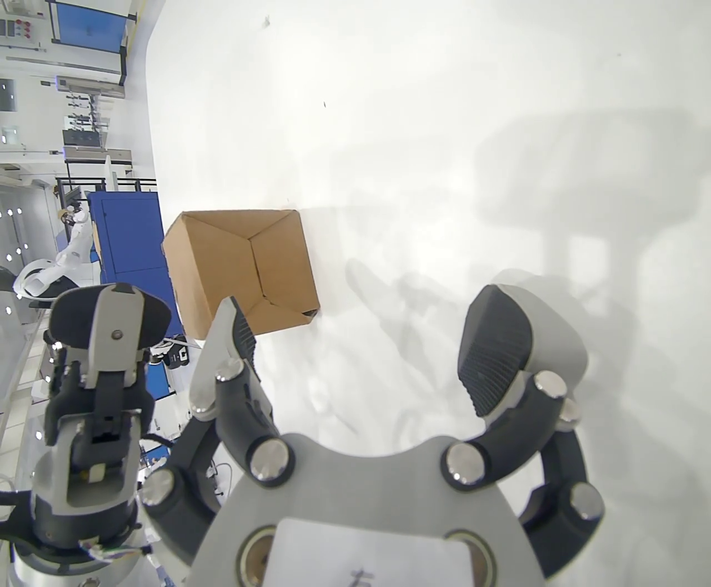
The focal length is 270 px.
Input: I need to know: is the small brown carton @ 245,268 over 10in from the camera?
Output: no
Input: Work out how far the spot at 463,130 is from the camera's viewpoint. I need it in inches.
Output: Close to 4.5in.
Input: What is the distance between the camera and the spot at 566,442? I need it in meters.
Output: Around 0.072m.
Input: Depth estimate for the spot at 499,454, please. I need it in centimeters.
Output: 6.0cm or so.
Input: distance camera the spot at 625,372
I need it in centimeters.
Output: Maybe 9.0cm.
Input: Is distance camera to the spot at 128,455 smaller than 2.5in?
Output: no
